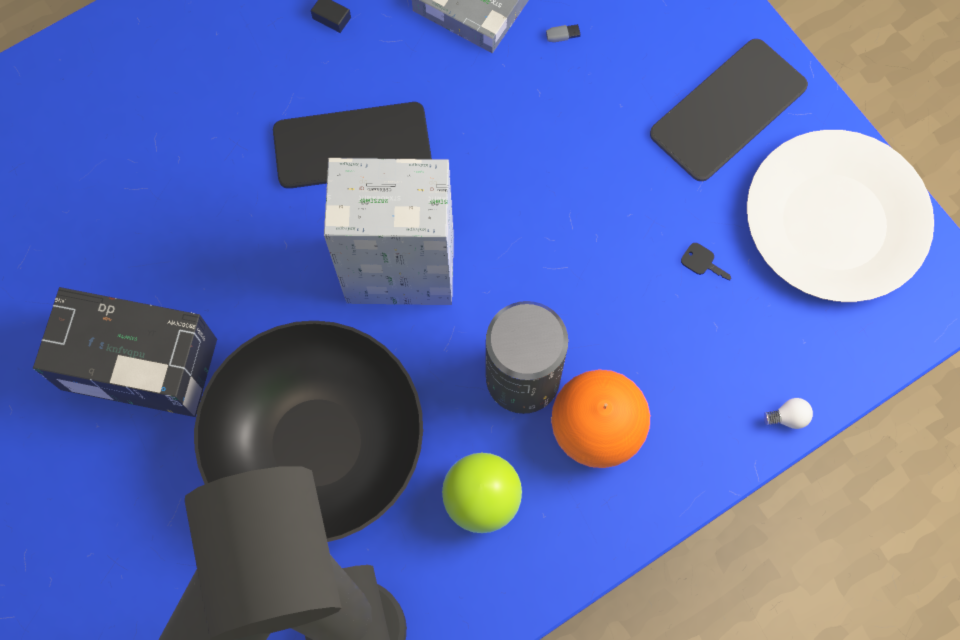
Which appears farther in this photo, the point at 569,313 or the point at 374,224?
the point at 569,313

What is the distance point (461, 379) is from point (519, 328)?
0.132m

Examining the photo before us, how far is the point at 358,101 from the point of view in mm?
1190

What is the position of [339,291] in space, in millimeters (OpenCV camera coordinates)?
(-128, -26, 1131)

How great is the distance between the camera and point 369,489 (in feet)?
3.484

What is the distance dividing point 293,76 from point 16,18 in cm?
101.9

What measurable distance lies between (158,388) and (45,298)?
182 millimetres

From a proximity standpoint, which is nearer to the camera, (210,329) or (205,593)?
(205,593)

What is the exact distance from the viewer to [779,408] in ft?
3.540

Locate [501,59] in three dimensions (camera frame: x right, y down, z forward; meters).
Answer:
(0.021, -0.252, 1.203)

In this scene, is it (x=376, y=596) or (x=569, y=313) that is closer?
(x=376, y=596)

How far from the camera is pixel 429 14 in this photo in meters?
1.206

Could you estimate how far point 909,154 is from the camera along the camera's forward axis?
75.77 inches

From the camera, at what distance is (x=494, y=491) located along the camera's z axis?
3.309 feet

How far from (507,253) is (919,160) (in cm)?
103.5

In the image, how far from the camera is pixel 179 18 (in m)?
1.219

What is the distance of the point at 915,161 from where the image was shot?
192.1 cm
